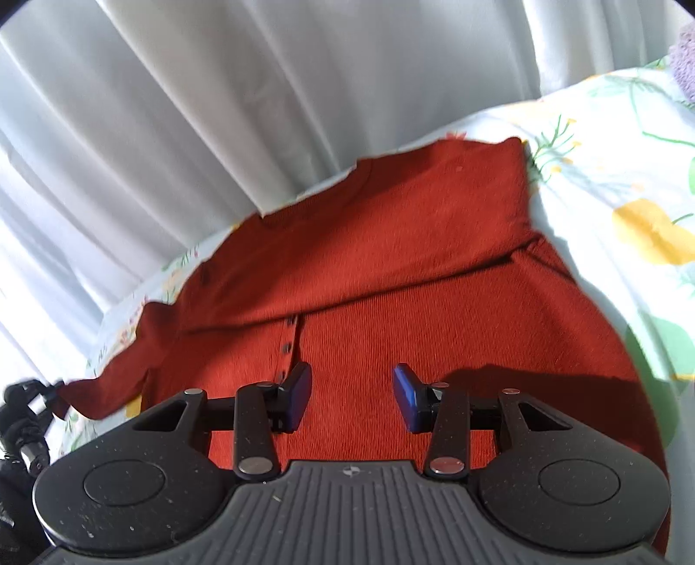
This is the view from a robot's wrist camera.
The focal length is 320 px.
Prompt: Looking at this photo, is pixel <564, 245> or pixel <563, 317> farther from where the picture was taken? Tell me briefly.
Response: pixel <564, 245>

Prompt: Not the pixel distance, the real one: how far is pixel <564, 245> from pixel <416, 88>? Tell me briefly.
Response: approx 31.2 centimeters

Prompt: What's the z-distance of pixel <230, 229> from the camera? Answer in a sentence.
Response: Pixel <230, 229> sits about 48.7 centimeters away.

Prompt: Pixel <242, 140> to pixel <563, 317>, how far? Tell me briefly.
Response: Roughly 44.8 centimeters in a straight line.

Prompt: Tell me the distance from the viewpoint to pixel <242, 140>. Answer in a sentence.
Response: Its depth is about 41.4 centimeters.

